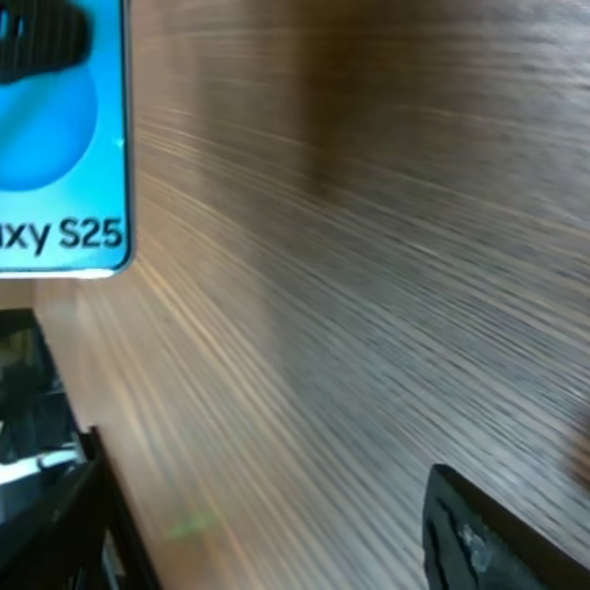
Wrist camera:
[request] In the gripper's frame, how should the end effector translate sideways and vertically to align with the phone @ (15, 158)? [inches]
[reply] The gripper should go 2.9 inches to the left and 1.7 inches up.
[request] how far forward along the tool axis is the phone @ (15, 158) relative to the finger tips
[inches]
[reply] About 3.2 inches along the axis.
